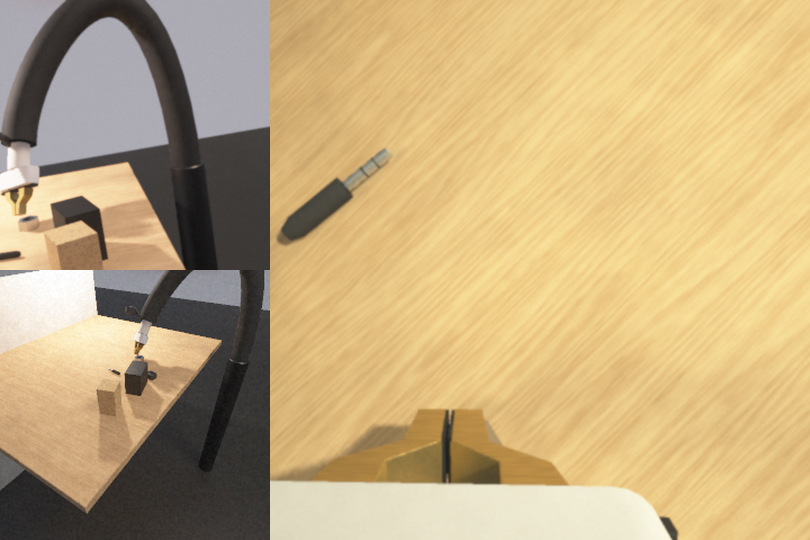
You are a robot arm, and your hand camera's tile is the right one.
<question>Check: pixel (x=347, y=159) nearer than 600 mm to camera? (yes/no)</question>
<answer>Yes.</answer>
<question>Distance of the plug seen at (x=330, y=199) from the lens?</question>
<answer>21.5 cm.</answer>
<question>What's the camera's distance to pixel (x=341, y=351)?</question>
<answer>20.3 cm.</answer>
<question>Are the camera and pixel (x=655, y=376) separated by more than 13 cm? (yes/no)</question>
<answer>Yes.</answer>
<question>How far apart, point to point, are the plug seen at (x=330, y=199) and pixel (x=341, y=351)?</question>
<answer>7.7 cm.</answer>
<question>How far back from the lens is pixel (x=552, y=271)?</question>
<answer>20.2 cm.</answer>
